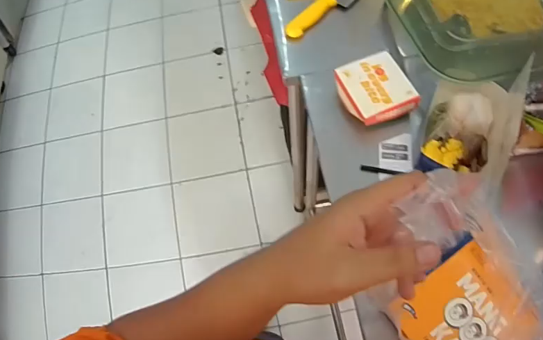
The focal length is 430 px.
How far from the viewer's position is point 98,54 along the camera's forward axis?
1.97 meters

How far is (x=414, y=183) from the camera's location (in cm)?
24.9

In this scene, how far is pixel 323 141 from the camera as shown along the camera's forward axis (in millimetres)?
723

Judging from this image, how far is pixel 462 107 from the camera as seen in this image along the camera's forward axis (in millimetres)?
649

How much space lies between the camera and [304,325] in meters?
1.39

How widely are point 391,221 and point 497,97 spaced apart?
532 mm

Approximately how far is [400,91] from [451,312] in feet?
1.20

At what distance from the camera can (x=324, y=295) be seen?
245mm

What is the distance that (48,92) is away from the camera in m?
1.91

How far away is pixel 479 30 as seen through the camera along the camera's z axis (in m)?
0.75

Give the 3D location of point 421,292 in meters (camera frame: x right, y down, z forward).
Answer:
(0.206, 0.178, 0.558)

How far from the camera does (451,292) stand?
0.55 metres

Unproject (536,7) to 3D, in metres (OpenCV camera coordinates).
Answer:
(0.565, -0.328, 0.731)

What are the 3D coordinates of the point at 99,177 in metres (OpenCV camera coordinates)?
(-0.719, 0.049, 1.689)
